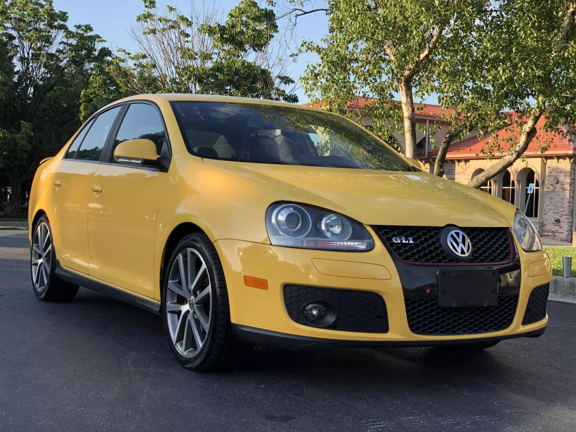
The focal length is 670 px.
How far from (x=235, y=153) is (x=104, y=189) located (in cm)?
117

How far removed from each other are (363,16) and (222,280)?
41.1 ft

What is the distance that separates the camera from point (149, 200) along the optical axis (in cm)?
433

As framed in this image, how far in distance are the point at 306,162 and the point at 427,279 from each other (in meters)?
1.40

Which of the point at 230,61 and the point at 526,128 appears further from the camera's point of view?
the point at 230,61

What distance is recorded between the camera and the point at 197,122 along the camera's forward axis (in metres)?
4.58

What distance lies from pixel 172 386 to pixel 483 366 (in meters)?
1.98

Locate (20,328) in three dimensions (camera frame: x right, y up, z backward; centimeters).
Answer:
(-205, -86, -515)

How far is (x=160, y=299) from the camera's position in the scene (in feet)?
14.0

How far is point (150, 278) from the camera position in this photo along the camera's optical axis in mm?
4336

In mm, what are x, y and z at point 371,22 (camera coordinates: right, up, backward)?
(1870, 4322, -14992)

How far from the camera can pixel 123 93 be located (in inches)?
1032

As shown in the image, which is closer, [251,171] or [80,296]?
[251,171]

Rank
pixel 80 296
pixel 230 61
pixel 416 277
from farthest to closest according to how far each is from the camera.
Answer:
pixel 230 61 > pixel 80 296 > pixel 416 277

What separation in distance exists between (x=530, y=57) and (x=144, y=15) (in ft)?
50.3

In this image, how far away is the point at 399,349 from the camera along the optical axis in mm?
4770

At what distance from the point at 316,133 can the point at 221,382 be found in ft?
6.85

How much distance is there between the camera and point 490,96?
14.1 m

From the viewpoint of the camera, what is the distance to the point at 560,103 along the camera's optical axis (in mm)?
14258

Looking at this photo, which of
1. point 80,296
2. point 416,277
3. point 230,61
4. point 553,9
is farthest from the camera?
point 230,61

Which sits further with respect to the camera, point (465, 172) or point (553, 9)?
point (465, 172)

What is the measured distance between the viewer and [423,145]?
34750mm

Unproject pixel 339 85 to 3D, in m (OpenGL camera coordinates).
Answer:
(1.24, 3.11, -16.05)
